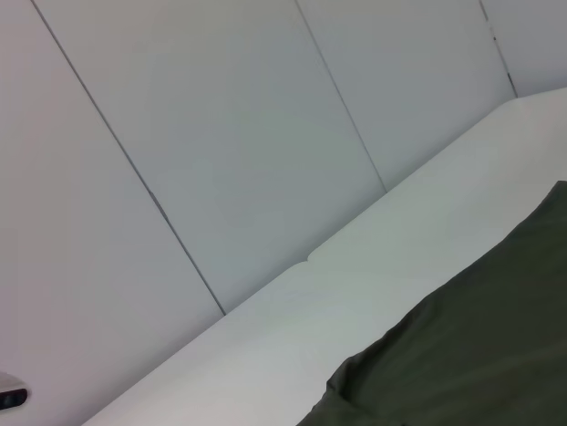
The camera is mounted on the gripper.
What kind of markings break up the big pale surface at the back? Thin, dark, straight seams run across it, dividing it into plain panels.
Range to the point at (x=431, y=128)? approx. 1087 mm
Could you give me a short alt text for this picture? A tilted view of dark fabric on a white surface in front of a pale backdrop.
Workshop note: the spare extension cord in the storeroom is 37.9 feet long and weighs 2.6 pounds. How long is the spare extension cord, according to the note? The note says the spare extension cord is 37.9 feet long.
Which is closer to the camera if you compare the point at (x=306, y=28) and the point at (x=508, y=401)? the point at (x=508, y=401)
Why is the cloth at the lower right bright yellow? It isn't yellow; the cloth at the lower right is a dark olive green.
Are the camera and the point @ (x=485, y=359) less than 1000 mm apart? yes
